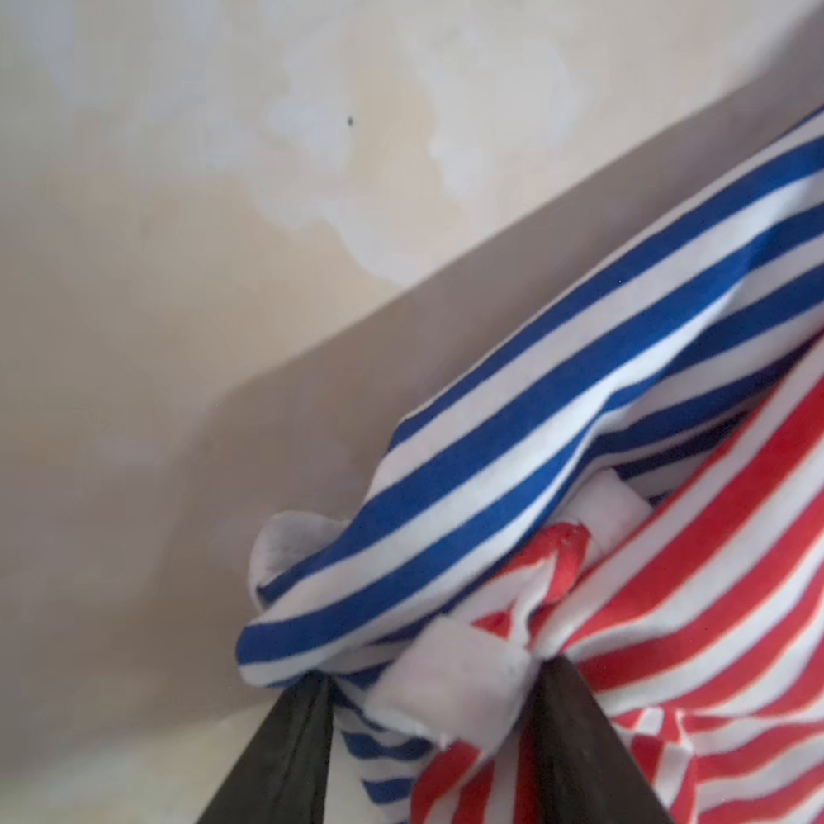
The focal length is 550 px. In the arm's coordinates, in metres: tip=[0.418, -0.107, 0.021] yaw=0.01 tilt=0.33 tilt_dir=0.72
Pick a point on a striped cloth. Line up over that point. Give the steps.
Striped cloth: at (634, 372)
Going straight down, the gripper lands at: (417, 709)
Gap right in the image ≈ 0.034 m
Gap up in the image ≈ 0.053 m
Image right, in the arm's axes = (cos(yaw), sin(yaw)) = (cos(0.01), sin(0.01)) = (1.000, 0.010)
Image up, in the arm's axes = (-sin(yaw), cos(yaw)) = (-0.010, 1.000)
Move = gap right × image right + gap up × image up = 0.034 × (1.000, 0.010) + 0.053 × (-0.010, 1.000) = (0.033, 0.053) m
Target = tip + move = (0.418, -0.107) + (0.033, 0.053) = (0.451, -0.054) m
Length of the move = √(0.033² + 0.053²) = 0.062 m
Already lined up (within 0.02 m)? 0.062 ≥ 0.02, so no
